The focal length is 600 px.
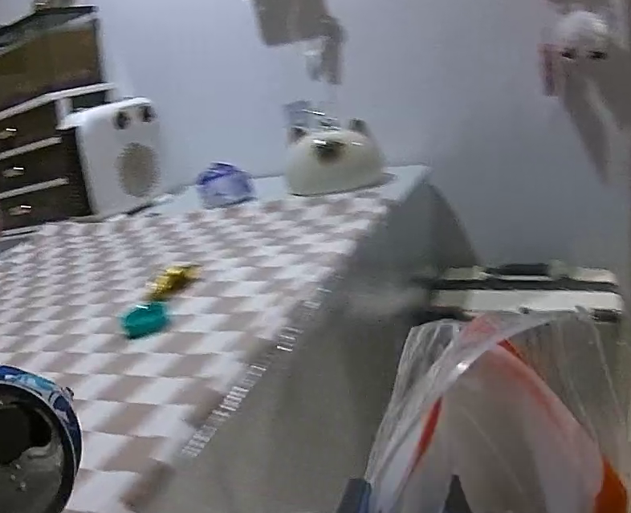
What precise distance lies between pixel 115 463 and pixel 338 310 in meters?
0.319

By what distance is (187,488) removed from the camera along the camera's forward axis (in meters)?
0.354

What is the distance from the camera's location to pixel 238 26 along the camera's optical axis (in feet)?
3.943

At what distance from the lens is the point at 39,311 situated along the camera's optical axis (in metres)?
0.707

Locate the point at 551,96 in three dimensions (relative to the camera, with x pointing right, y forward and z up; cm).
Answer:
(42.3, 102.0, 30.7)

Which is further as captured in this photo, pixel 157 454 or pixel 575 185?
pixel 575 185

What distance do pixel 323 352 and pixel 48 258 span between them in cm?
61.2

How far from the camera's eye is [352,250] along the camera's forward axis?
68.2cm

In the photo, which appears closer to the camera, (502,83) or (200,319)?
(200,319)

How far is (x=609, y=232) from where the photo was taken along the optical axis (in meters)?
1.057

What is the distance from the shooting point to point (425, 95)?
1.112 m

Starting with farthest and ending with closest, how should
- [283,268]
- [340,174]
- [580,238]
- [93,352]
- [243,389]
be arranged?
[580,238] > [340,174] > [283,268] > [93,352] > [243,389]

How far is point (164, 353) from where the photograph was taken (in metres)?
0.514

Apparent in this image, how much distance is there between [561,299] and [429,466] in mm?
932

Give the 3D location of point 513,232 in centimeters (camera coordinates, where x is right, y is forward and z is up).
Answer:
(38.5, 113.2, 5.3)

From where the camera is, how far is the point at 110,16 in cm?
130.0

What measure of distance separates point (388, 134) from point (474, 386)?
1087 millimetres

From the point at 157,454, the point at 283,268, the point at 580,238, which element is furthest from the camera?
the point at 580,238

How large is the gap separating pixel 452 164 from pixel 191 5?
0.667 m

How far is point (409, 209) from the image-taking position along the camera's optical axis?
94.9 cm

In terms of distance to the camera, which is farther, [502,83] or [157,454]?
[502,83]

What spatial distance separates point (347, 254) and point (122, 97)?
947mm

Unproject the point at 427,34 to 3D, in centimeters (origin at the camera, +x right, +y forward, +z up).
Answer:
(19.8, 107.1, 42.6)
